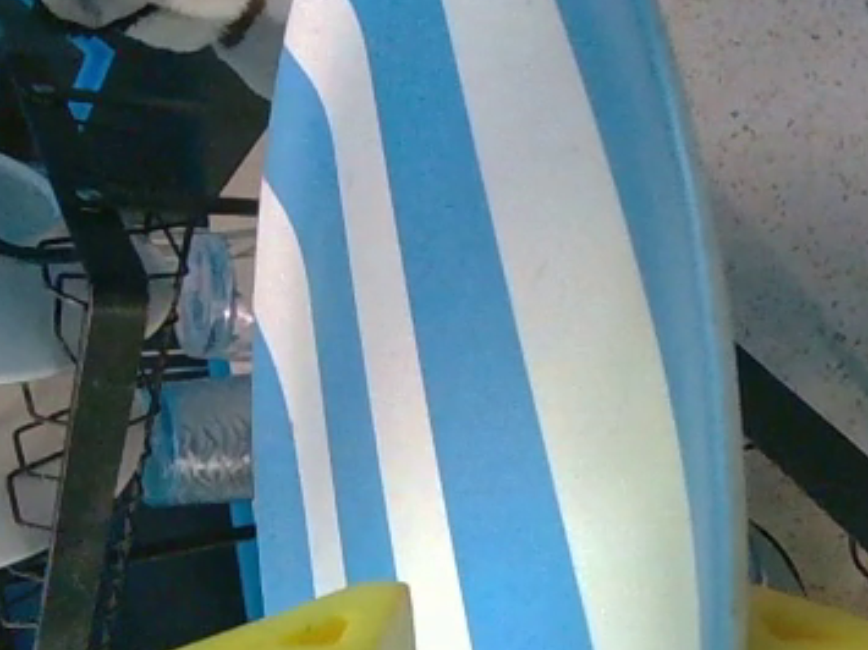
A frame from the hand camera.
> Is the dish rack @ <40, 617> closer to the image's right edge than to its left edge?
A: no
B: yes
A
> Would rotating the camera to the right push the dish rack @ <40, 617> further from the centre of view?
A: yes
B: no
A
